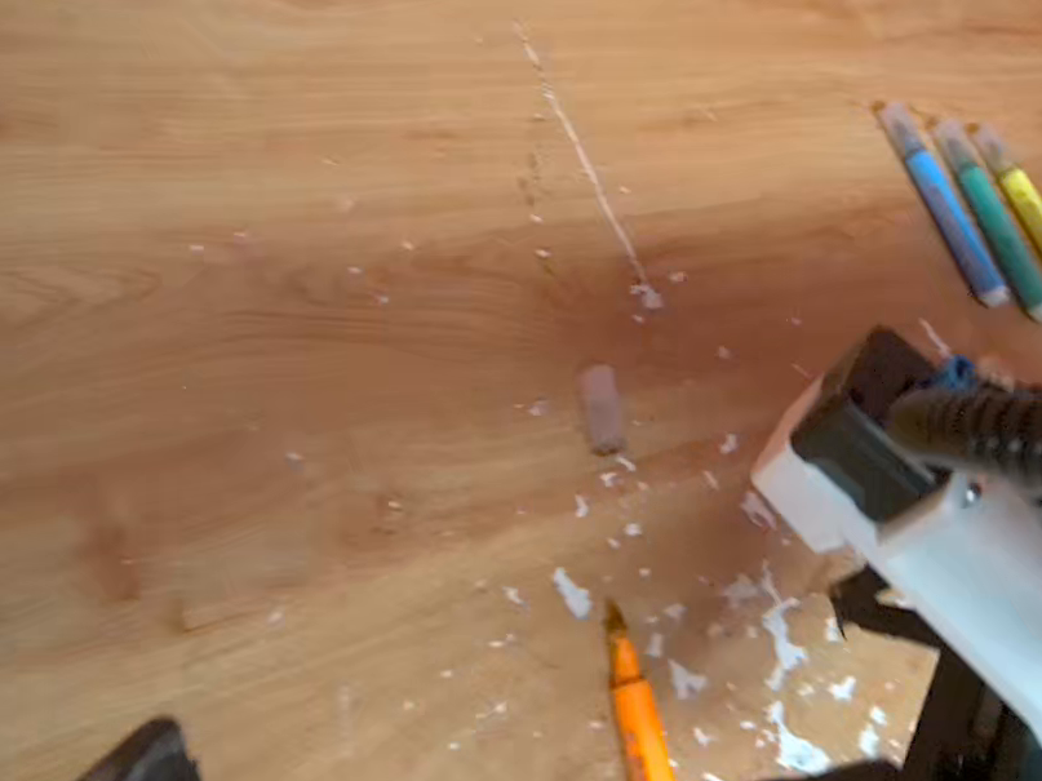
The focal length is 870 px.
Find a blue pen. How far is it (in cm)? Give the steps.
Pixel: (918, 159)
Opposite edges: (890, 103), (998, 303)
Size in the image = √((998 - 890)² + (303 - 103)²) = 227 px
Real size ≈ 13.7 cm
Depth = focal length · real size / size in the image = 870 · 13.7 / 227 = 52.5 cm
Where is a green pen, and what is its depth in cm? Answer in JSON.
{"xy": [1021, 267], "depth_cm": 52.7}
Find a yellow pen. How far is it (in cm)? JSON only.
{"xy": [1021, 191], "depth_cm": 56.3}
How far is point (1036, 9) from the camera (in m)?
0.699
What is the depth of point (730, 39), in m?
0.547
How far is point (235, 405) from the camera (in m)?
0.339
